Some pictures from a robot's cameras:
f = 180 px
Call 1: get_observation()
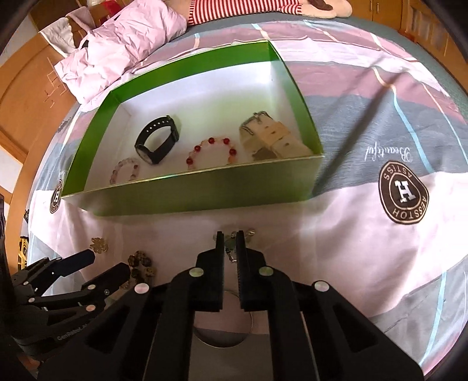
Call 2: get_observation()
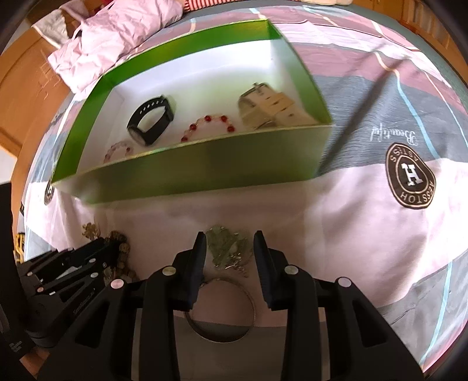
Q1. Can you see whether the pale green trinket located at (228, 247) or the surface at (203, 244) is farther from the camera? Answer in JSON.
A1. {"value": "pale green trinket located at (228, 247)"}

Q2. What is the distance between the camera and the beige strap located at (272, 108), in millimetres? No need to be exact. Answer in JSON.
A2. {"value_mm": 107}

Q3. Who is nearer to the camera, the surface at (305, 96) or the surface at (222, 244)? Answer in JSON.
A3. {"value": "surface at (305, 96)"}

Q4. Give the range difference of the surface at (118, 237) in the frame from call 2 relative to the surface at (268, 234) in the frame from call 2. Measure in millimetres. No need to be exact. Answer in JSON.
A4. {"value_mm": 23}

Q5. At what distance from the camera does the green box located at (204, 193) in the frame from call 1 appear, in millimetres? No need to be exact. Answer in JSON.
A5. {"value_mm": 139}

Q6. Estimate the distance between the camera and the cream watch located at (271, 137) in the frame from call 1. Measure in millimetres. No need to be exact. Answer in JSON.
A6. {"value_mm": 124}

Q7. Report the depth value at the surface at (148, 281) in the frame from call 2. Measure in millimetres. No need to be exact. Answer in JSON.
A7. {"value_mm": 66}

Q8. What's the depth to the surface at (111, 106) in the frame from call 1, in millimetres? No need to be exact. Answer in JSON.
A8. {"value_mm": 236}

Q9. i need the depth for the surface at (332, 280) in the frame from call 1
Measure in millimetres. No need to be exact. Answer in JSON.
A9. {"value_mm": 124}

